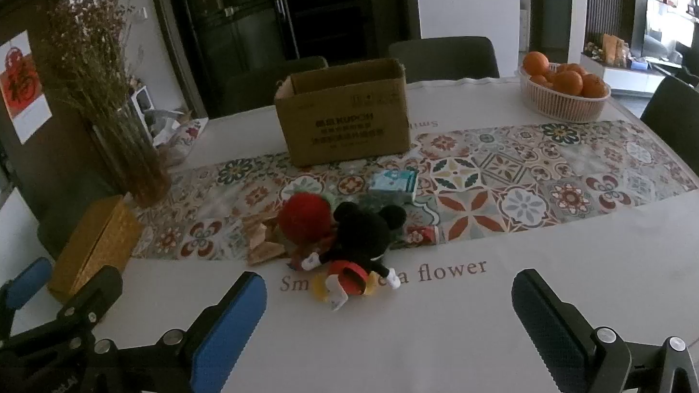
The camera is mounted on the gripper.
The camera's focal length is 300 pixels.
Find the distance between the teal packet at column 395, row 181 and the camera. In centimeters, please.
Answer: ~46.8 cm
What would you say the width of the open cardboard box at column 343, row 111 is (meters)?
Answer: ~0.230 m
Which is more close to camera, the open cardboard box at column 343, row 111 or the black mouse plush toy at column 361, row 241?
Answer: the black mouse plush toy
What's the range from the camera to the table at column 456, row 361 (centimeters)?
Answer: ~27.6 cm
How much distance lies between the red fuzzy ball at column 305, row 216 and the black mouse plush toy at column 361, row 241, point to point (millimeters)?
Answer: ~94 mm
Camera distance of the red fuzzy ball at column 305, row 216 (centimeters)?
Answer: ~38.6 cm
